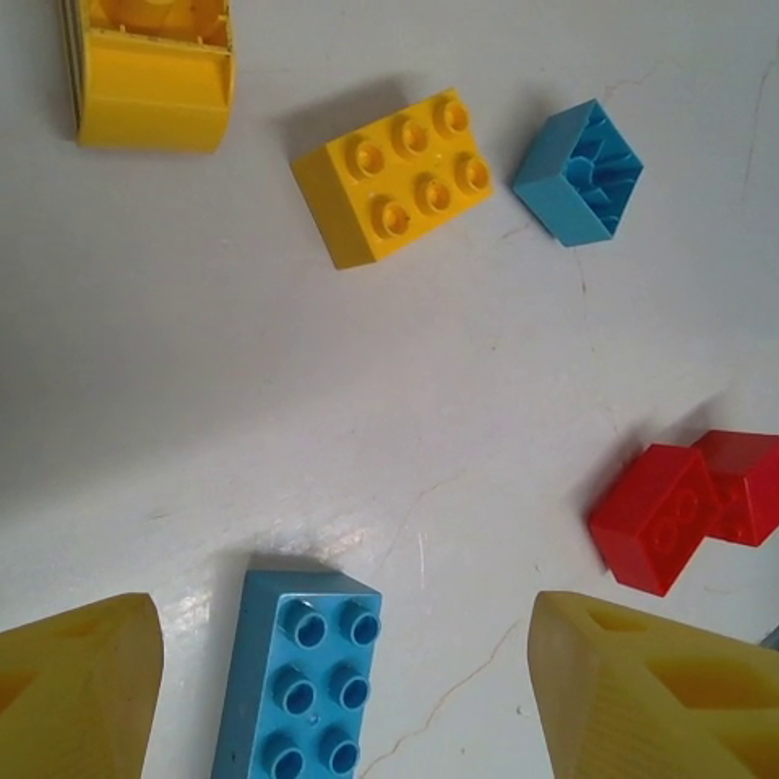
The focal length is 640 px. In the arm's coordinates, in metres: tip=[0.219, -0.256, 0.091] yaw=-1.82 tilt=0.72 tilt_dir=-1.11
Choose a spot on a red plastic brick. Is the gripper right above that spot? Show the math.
Red plastic brick: pixel (651, 520)
Spot straight below the gripper: (174, 531)
Offset right in the image ≈ 0.163 m
Offset up in the image ≈ -0.013 m
Image right, in the arm's axes = (cos(yaw), sin(yaw)) = (cos(-1.82), sin(-1.82)) = (-0.247, -0.969)
Image up, in the arm's axes = (-sin(yaw), cos(yaw)) = (0.969, -0.247)
Move = offset right × image right + offset up × image up = 0.163 × (-0.247, -0.969) + (-0.013) × (0.969, -0.247) = (-0.053, -0.155) m
Target = tip + move = (0.219, -0.256) + (-0.053, -0.155) = (0.166, -0.411) m
Length of the move = √((-0.053)² + (-0.155)²) = 0.164 m
Lined up (within 0.02 m)? 0.164 ≥ 0.02, so no
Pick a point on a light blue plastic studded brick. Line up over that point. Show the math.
Light blue plastic studded brick: pixel (309, 625)
Spot straight below the gripper: (174, 531)
Offset right in the image ≈ 0.027 m
Offset up in the image ≈ -0.024 m
Image right, in the arm's axes = (cos(yaw), sin(yaw)) = (cos(-1.82), sin(-1.82)) = (-0.247, -0.969)
Image up, in the arm's axes = (-sin(yaw), cos(yaw)) = (0.969, -0.247)
Move = offset right × image right + offset up × image up = 0.027 × (-0.247, -0.969) + (-0.024) × (0.969, -0.247) = (-0.030, -0.020) m
Target = tip + move = (0.219, -0.256) + (-0.030, -0.020) = (0.189, -0.276) m
Length of the move = √((-0.030)² + (-0.020)²) = 0.036 m
Lined up before moving (within 0.02 m)? 0.036 ≥ 0.02, so no
